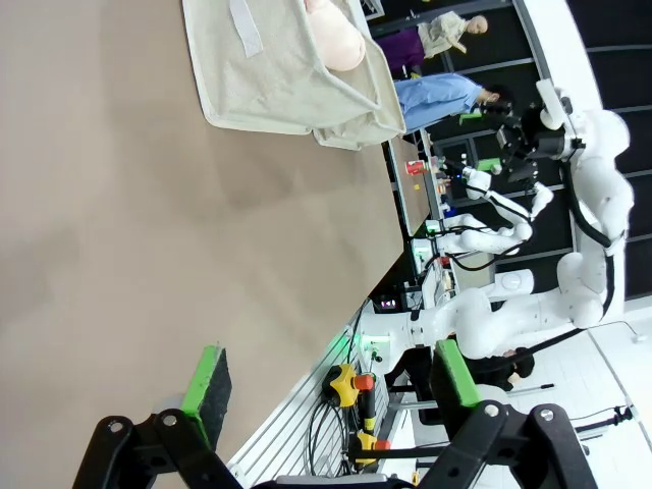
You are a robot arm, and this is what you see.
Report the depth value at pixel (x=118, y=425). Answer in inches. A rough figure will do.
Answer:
Roughly 3 in
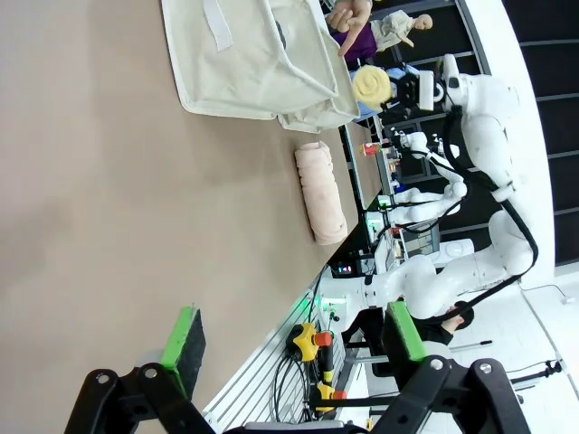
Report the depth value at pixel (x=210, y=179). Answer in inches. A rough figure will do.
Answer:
Roughly 16 in
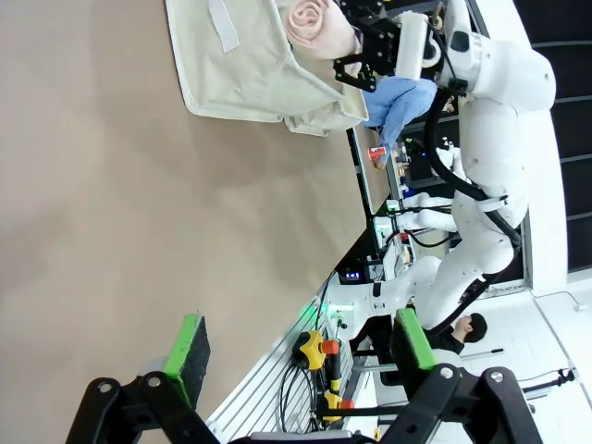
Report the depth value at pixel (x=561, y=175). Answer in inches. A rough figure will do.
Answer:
Roughly 122 in
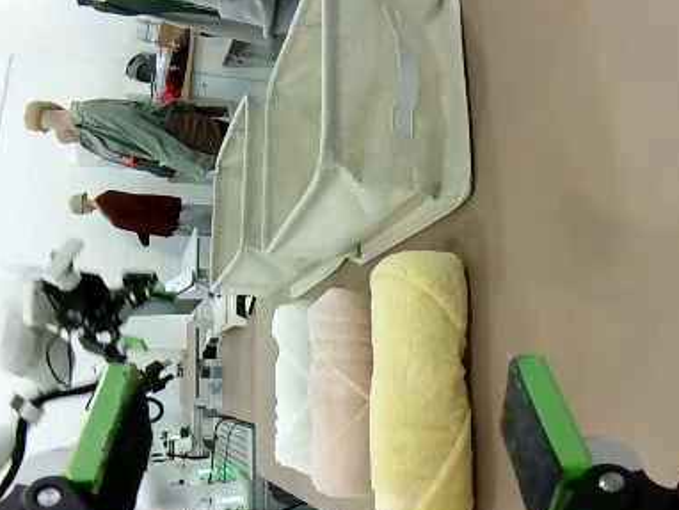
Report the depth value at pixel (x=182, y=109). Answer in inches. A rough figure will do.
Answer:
Roughly 113 in
